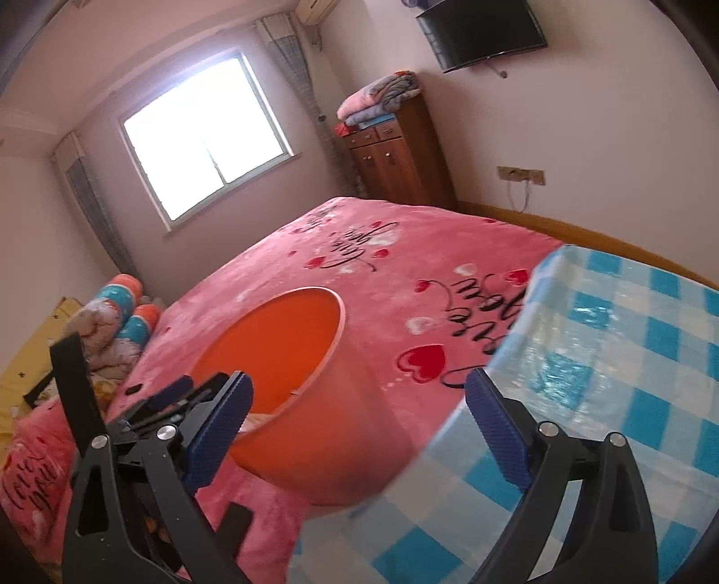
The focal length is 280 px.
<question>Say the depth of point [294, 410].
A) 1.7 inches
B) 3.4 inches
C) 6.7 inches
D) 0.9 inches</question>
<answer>C</answer>
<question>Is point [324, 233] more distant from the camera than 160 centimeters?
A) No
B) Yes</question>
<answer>A</answer>
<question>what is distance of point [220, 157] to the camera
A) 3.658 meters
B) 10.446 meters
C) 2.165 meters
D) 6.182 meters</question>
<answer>C</answer>
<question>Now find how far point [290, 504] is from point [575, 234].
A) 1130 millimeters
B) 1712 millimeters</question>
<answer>B</answer>
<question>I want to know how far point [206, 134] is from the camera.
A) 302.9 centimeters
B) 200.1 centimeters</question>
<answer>B</answer>
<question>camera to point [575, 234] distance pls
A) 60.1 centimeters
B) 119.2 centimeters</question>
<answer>B</answer>
